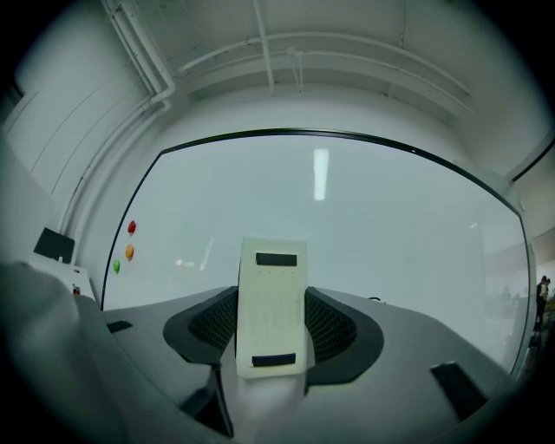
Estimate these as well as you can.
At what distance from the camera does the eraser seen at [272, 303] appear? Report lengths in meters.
0.09 m
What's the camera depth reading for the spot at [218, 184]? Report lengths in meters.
0.18 m
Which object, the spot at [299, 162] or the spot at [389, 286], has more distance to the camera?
the spot at [299, 162]
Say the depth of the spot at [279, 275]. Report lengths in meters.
0.10 m
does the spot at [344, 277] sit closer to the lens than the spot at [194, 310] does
no
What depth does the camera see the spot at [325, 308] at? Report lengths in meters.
0.07 m
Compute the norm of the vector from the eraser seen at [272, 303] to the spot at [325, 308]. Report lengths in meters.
0.04 m
